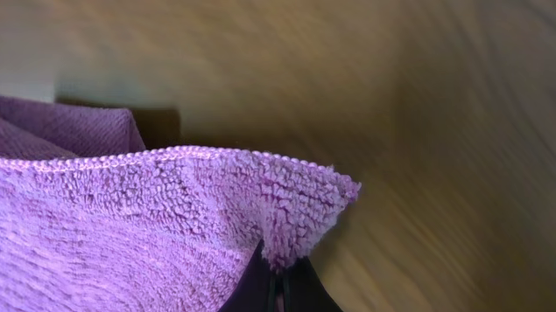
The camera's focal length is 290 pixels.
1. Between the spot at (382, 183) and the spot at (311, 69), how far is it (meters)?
In the real scene, the spot at (311, 69) and the spot at (382, 183) are separated by 0.097 meters, point to point.
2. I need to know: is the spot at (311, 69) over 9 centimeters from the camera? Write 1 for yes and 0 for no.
1
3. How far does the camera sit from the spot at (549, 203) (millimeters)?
From where the picture was taken, the spot at (549, 203) is about 234 millimeters away.
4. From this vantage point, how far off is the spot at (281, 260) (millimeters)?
From where the picture was taken, the spot at (281, 260) is about 75 millimeters away.
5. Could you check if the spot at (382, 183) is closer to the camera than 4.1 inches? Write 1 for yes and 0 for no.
0
